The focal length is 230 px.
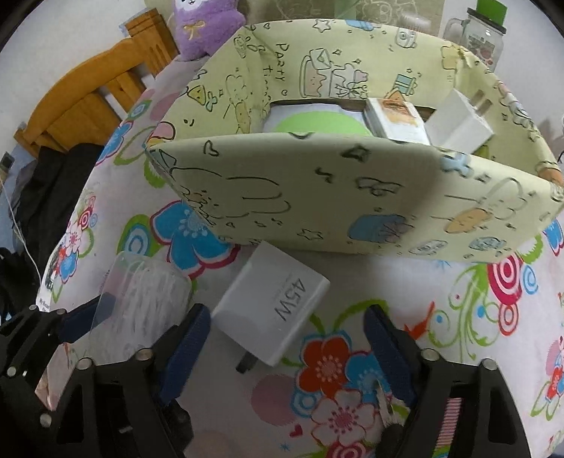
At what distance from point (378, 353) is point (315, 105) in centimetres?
20.2

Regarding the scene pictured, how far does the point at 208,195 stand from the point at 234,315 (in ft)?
0.211

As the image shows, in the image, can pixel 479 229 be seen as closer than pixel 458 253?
Yes

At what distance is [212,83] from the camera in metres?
0.100

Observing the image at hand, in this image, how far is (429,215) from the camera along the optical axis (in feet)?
0.256

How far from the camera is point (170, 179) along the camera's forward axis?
86 mm

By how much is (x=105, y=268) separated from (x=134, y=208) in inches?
2.55

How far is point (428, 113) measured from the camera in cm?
17.0

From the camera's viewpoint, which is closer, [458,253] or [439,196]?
[439,196]

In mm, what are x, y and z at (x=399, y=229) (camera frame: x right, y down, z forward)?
(52, 0, 93)

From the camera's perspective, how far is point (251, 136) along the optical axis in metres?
0.063

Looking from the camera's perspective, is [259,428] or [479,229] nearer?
[479,229]

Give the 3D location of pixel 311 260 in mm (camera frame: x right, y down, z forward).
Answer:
(19, 20, 146)

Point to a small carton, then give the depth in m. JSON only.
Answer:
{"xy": [395, 118], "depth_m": 0.150}

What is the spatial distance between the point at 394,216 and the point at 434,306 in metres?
0.086

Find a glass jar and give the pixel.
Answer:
(480, 38)

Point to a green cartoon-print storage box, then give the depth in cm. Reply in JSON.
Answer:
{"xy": [326, 199], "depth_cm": 8.2}

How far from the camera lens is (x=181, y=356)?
75 millimetres

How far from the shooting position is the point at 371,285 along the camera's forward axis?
0.134 m

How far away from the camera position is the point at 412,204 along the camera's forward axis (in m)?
0.074
